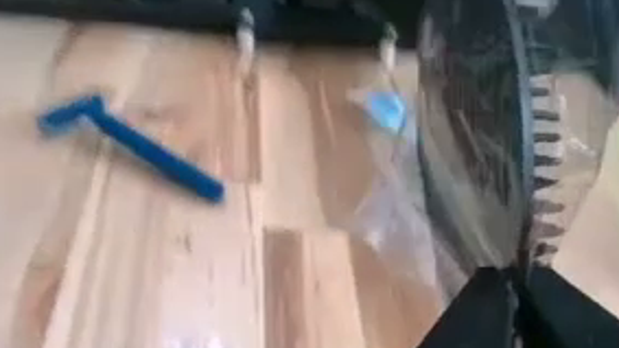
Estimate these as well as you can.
1. The surface at [77, 307] farther than the surface at [530, 318] by (cm)?
24.8 centimetres
2. How far off is the surface at [578, 316] from whoever took this picture (cm)?
8.0 centimetres
3. Which is farther out, the surface at [532, 248] or the surface at [160, 327]?
the surface at [160, 327]
4. Range to the surface at [180, 193] (cm)?
40.4 centimetres
5. Measure the surface at [147, 138] to the surface at [532, 248], straight line. (in cm)
34.4 centimetres
